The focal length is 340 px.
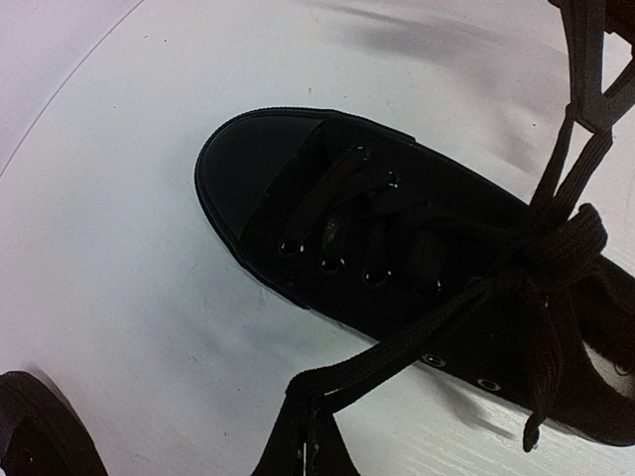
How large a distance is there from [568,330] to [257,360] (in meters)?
0.130

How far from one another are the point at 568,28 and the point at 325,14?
0.596 feet

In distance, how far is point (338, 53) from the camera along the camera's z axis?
0.685ft

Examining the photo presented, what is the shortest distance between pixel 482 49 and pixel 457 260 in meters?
0.174

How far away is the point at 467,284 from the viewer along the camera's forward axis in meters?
0.090

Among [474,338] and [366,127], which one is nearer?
[474,338]

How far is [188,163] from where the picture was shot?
0.674 feet

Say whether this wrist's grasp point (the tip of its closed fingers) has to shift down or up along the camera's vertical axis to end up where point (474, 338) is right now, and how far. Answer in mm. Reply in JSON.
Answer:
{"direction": "up", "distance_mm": 20}

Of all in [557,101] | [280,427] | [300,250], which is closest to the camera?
[280,427]

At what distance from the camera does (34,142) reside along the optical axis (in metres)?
0.289

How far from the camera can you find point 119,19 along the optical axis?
0.340 m

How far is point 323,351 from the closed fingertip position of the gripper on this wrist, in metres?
0.054

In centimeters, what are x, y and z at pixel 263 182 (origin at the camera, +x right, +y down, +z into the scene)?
(-1.8, -1.9, 12.9)

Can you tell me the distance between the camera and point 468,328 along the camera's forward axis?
0.090m

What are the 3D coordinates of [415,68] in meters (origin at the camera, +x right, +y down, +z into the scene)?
(0.067, -0.103, 0.189)

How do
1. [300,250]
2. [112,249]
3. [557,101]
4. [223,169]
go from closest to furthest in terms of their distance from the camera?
1. [300,250]
2. [223,169]
3. [557,101]
4. [112,249]

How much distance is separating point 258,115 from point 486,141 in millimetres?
121

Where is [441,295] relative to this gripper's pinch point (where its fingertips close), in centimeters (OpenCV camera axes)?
(3.9, -3.3, 0.1)

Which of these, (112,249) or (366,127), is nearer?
(366,127)

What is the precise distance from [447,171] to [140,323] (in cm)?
17.9

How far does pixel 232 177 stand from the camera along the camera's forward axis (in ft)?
0.445

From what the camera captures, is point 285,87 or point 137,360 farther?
point 285,87

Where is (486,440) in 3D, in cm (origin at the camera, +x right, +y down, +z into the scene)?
(7.8, 9.2, 11.5)

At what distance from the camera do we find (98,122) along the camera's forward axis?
0.837 feet

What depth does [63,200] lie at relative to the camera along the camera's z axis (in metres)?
0.232

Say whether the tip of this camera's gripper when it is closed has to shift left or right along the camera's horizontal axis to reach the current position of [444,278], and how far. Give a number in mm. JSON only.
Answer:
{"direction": "right", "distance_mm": 40}
